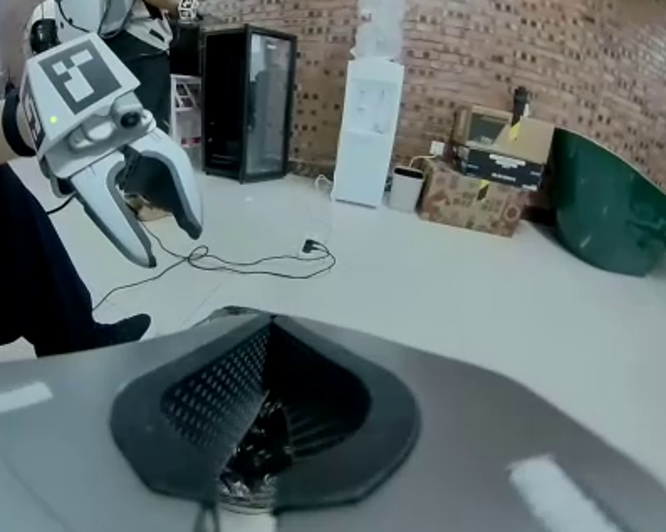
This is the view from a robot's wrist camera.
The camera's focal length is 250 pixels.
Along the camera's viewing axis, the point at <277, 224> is 1.26 m out.
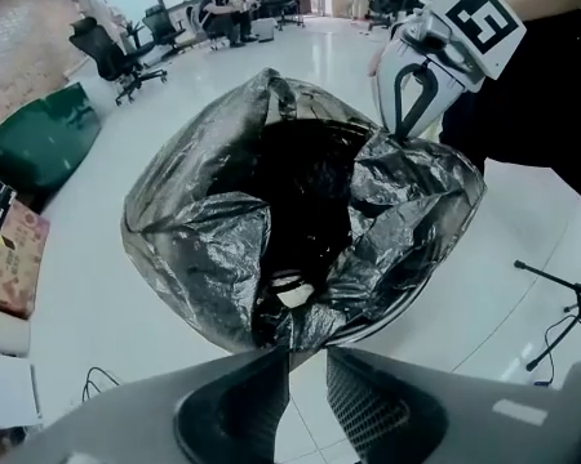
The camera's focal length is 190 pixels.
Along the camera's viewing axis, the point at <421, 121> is 0.18 m out.
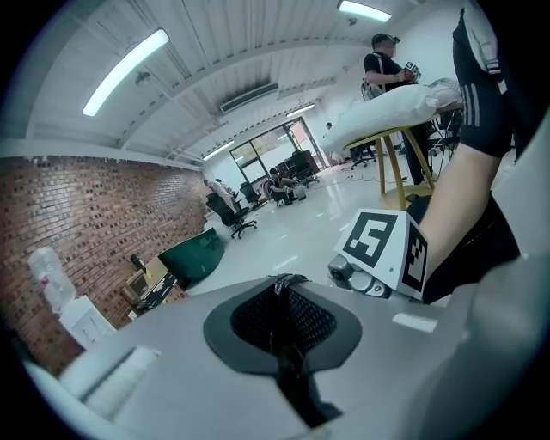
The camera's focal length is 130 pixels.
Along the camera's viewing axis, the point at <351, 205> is 1.58 m out.
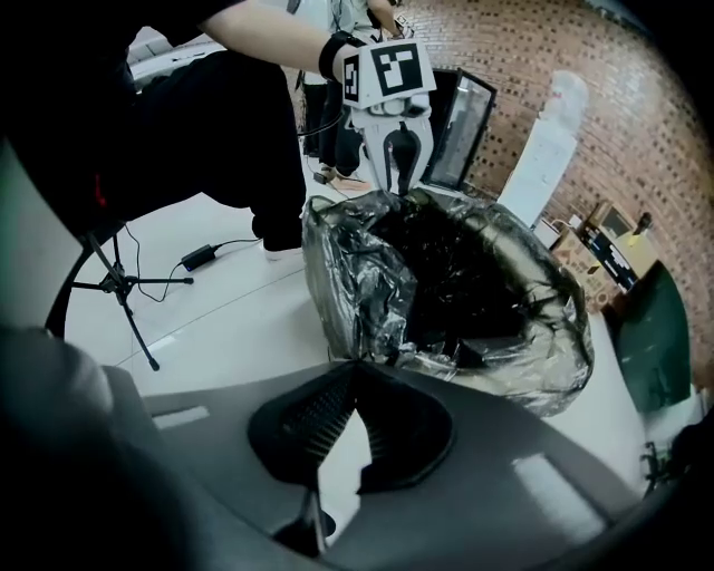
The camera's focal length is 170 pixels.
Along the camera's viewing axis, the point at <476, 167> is 1.28 m out.
